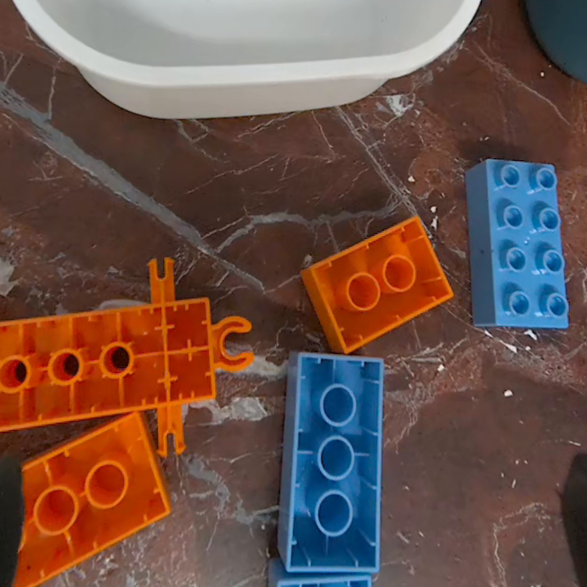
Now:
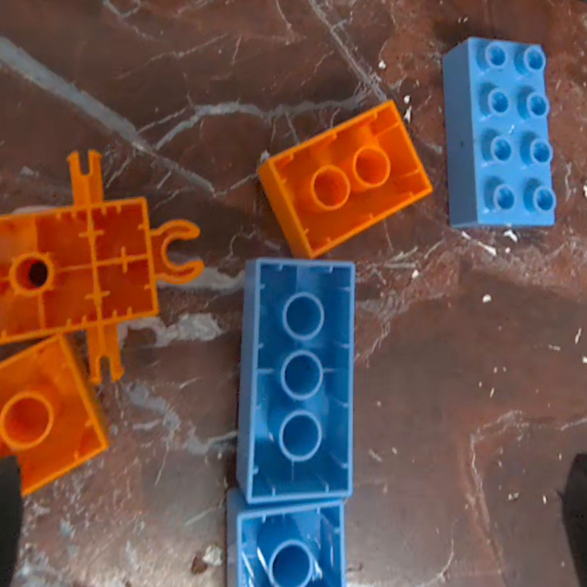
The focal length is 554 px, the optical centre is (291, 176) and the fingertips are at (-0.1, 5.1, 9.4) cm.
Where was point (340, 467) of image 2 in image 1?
[368, 545]
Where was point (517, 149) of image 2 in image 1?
[532, 258]
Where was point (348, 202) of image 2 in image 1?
[379, 304]
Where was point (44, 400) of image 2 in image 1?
[121, 467]
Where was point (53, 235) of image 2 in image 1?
[134, 327]
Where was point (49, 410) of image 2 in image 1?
[125, 476]
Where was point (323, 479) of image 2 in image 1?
[353, 554]
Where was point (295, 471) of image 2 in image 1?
[329, 546]
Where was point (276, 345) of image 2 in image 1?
[314, 429]
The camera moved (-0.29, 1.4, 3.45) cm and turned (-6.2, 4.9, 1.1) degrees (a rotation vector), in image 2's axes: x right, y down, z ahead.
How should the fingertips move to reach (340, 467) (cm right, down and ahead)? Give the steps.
Same point in image 1: (368, 545)
Lens distortion: small
With the camera's turn undone = (368, 545) rotated by (6.2, -4.9, -1.1) degrees = (323, 460)
Parallax in x = 323 - 340 = -17 px
Pixels from centre = 323 - 291 = 32 px
Depth = (focal length · move right - pixels from centre · move ahead) / parallax = (554 · (-0.29) - 32 · 3.45) / (-17) = (-160.66 - 110.4) / (-17) = -271.06 / (-17) = 15.9 cm
Right of the camera ≈ 1.4 cm
Down from the camera ≈ 7.8 cm
Offset = (right, down, depth) - fingertips = (1.4, 7.8, 15.9) - (-0.1, 5.1, 9.4) = (1.5, 2.7, 6.5) cm
If I closed now, would that point be between the fingertips? no
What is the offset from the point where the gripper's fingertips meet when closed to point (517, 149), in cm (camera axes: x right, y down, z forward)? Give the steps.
Same point in image 1: (532, 258)
Lens distortion: small, but non-square pixels can throw off triangulation
Estimated depth ≈ 20.0 cm
Right of the camera = (x - centre x) · depth / focal length = (517 - 291) · 20.0 / 554 = 8.2 cm
Down from the camera = (y - centre y) · depth / focal length = (149 - 176) · 20.0 / 554 = -1.0 cm
Offset = (right, down, depth) - fingertips = (8.2, -1.0, 20.0) - (-0.1, 5.1, 9.4) = (8.3, -6.1, 10.6) cm
If I closed now, would that point be between the fingertips? no
